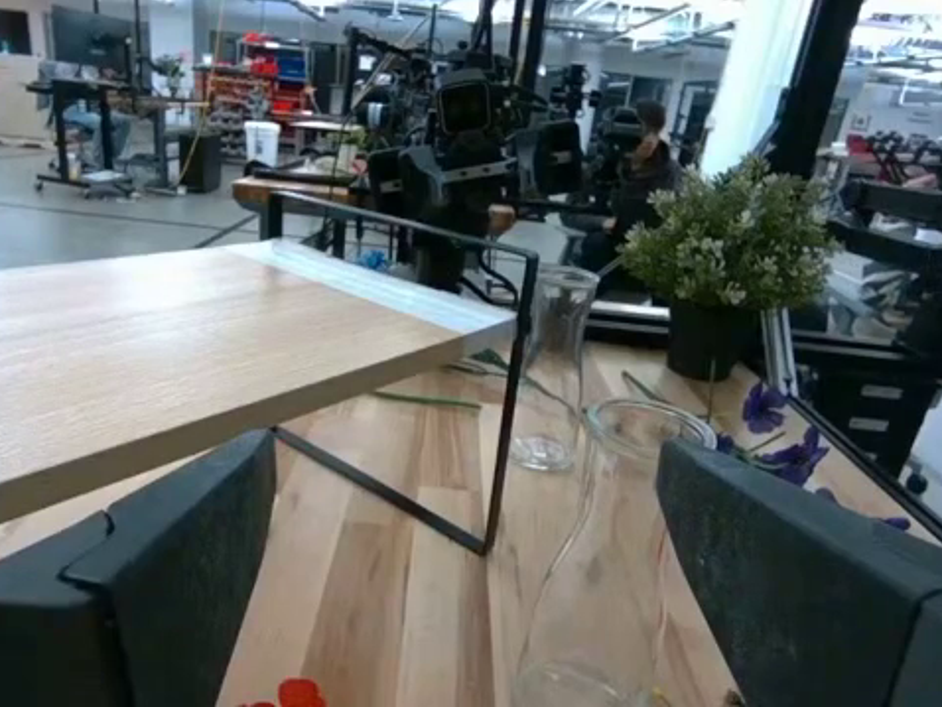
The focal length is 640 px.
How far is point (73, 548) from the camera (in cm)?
6.6
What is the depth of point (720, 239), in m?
0.586
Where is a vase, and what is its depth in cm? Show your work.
Location: (712, 329)
Edge pixels: (670, 338), (744, 347)
Apparent size = √((744 - 670)² + (347 - 338)²) = 75 px
Actual size ≈ 7.4 cm
Distance = focal length · actual size / apparent size = 640 · 7.4 / 75 = 63.1 cm
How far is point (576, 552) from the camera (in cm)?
25.8
